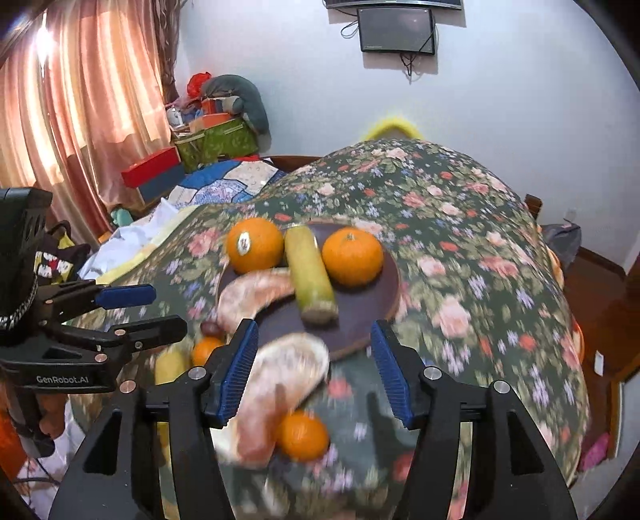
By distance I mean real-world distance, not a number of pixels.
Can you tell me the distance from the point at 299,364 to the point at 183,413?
0.394 feet

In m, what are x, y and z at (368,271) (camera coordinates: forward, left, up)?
(0.237, -0.054, -0.006)

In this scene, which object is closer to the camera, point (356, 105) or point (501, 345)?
point (501, 345)

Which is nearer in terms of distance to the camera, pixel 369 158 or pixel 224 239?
pixel 224 239

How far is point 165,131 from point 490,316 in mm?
1958

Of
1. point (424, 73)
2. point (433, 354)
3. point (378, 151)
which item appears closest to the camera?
point (433, 354)

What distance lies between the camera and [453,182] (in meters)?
0.466

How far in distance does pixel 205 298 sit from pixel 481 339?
299 millimetres

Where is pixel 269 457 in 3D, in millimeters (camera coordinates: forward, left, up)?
(134, 31, -136)

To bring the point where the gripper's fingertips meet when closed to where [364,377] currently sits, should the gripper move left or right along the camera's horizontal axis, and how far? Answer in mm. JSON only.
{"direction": "right", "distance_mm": 41}

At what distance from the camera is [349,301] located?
0.801 ft

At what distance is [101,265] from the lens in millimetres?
544

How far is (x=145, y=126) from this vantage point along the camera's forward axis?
121.8cm

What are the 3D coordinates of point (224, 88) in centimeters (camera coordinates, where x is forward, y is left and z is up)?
(127.8, 59.7, 119.6)

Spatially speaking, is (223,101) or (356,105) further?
(223,101)

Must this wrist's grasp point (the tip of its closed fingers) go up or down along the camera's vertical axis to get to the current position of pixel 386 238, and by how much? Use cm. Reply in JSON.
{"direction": "up", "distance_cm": 7.5}

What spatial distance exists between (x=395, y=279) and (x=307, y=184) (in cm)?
36.5

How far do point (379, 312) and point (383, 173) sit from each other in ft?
1.203

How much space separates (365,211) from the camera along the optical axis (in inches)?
16.86

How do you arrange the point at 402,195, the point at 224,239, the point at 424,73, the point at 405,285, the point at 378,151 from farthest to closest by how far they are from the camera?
1. the point at 424,73
2. the point at 378,151
3. the point at 402,195
4. the point at 224,239
5. the point at 405,285

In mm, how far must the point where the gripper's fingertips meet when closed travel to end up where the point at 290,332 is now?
99

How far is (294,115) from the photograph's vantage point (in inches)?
56.43

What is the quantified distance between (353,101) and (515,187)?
3.623 ft

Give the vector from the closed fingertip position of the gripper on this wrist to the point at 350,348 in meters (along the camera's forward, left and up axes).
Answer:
(0.062, -0.029, -0.031)

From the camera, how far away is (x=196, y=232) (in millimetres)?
353

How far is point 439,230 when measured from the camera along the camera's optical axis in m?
0.345

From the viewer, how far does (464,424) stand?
141 mm
